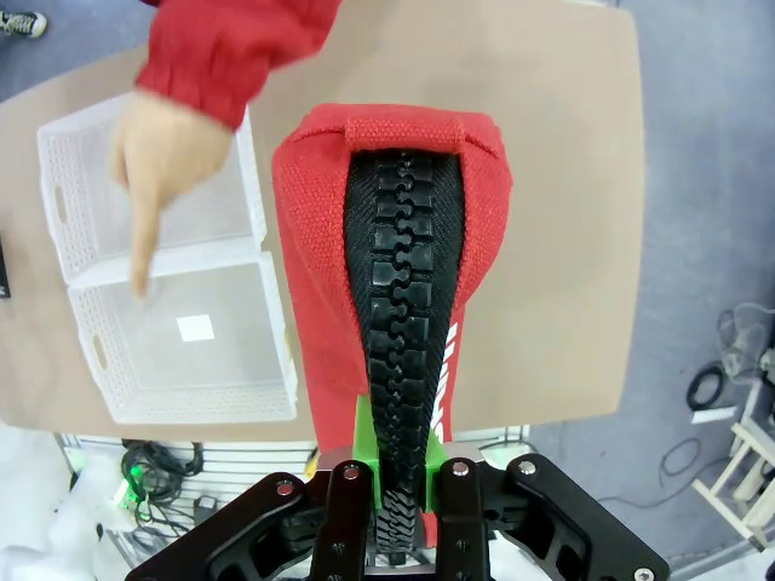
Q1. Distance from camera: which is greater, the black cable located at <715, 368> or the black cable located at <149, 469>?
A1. the black cable located at <715, 368>

